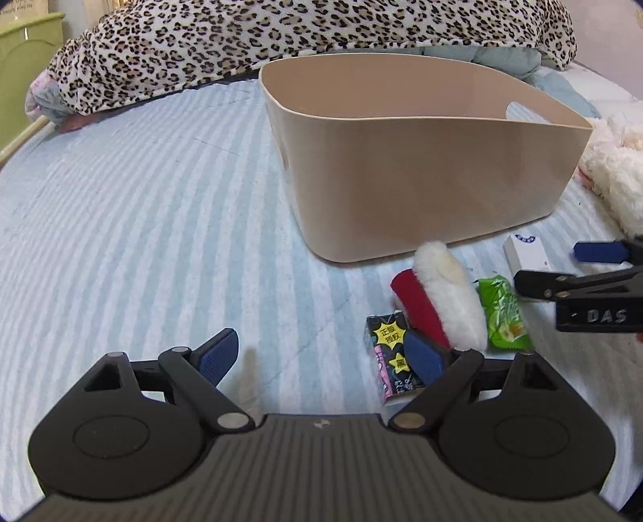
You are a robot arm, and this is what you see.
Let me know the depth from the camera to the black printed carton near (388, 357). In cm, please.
14.5

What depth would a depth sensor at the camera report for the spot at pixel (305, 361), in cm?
17.3

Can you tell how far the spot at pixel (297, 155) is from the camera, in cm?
15.8

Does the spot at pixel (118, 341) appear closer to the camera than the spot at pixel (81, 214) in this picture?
Yes

